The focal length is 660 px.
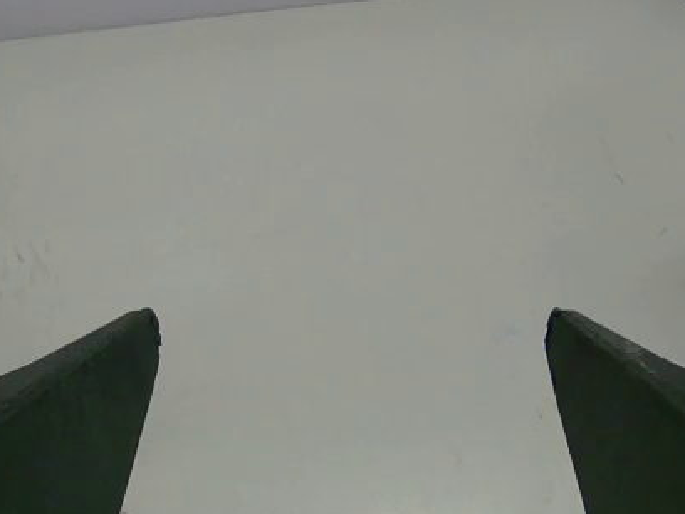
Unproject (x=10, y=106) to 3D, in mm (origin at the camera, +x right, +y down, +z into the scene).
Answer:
(-278, -126, 554)

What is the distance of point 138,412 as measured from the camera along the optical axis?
0.450 ft

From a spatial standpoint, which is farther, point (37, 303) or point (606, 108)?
point (606, 108)

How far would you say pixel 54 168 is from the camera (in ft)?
1.742

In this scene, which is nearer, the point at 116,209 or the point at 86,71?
the point at 116,209

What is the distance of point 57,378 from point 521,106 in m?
0.635

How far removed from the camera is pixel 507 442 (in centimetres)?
48.3

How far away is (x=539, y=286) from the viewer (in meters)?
0.558

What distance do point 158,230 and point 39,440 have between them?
437mm

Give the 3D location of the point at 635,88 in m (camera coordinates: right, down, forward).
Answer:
(0.327, -0.188, 0.721)

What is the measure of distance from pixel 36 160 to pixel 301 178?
21.4 centimetres

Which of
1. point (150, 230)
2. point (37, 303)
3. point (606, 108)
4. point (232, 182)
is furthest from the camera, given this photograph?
point (606, 108)

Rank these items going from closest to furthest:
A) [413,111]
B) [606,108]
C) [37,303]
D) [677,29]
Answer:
[37,303] → [413,111] → [606,108] → [677,29]

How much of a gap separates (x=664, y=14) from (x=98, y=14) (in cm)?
66.4

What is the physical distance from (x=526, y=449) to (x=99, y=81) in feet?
1.546

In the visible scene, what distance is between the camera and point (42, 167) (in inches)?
20.87

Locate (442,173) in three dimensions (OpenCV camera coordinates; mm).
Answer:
(92, -76, 603)

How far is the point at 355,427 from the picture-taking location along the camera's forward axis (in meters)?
0.468

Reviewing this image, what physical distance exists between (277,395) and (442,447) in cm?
12.4

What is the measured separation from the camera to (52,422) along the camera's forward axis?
3.94 inches

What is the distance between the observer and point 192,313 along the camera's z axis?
1.606ft

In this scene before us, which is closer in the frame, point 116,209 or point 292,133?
point 116,209

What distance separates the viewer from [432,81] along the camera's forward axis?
26.14 inches
